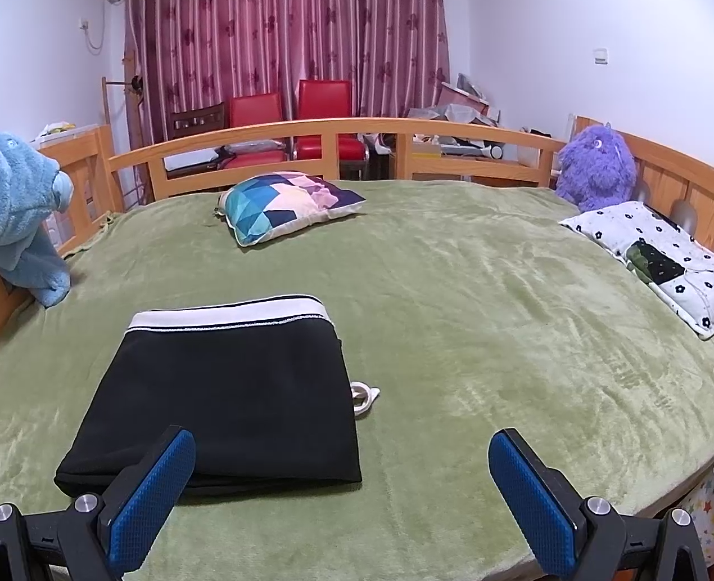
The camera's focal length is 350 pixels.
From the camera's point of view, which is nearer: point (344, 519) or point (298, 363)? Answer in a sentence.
Pretty sure it's point (344, 519).
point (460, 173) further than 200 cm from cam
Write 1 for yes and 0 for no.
0
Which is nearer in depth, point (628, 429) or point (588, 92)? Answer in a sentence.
Pretty sure it's point (628, 429).
